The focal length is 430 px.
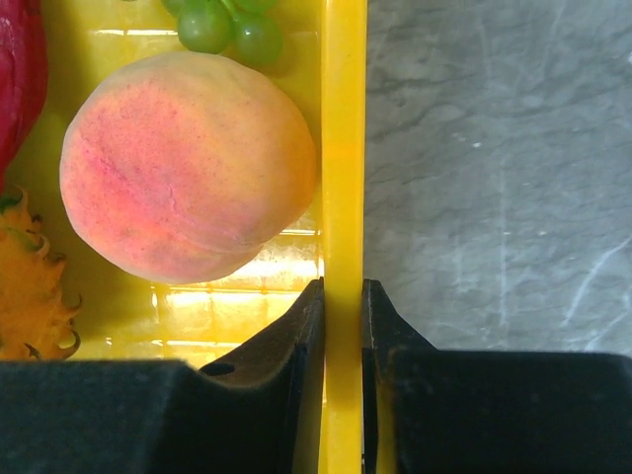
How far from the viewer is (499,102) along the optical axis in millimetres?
186

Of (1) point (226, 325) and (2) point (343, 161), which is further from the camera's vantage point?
(1) point (226, 325)

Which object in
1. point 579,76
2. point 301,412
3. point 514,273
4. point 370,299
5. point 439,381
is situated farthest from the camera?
point 514,273

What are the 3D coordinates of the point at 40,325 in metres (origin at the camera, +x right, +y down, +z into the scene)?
(-0.103, 0.033, 0.173)

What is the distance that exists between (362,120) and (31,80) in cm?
12.5

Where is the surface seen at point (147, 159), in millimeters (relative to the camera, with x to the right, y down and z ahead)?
(-46, -22, 125)

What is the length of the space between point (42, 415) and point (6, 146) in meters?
0.162

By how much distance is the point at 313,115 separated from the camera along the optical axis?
0.564 ft

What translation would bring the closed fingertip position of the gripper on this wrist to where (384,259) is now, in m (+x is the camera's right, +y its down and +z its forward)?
(0.023, -0.007, 0.061)

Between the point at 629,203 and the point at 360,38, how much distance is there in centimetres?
16.8

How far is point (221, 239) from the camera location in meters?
0.133

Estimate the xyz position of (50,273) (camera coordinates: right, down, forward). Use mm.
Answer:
(-104, 14, 181)

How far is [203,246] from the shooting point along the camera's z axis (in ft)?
0.437

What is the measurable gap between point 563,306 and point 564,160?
3.04 inches

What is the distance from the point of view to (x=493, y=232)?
0.203m

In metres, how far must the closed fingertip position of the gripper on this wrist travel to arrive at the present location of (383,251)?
0.065

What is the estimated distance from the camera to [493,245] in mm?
205

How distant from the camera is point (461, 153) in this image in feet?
0.634

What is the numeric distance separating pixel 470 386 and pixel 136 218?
0.384ft

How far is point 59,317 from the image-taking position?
0.182 m

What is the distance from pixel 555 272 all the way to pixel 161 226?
0.609 ft

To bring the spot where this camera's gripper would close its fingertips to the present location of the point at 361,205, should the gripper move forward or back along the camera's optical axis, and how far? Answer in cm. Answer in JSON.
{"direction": "back", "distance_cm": 2.1}

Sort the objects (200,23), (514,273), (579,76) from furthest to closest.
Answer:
(514,273) > (579,76) > (200,23)

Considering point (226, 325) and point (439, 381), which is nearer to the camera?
point (439, 381)

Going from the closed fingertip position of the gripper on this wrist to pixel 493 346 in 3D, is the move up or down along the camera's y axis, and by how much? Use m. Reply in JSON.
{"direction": "down", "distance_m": 0.041}

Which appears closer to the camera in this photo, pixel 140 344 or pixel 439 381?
pixel 439 381

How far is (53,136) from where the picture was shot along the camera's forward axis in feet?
0.620
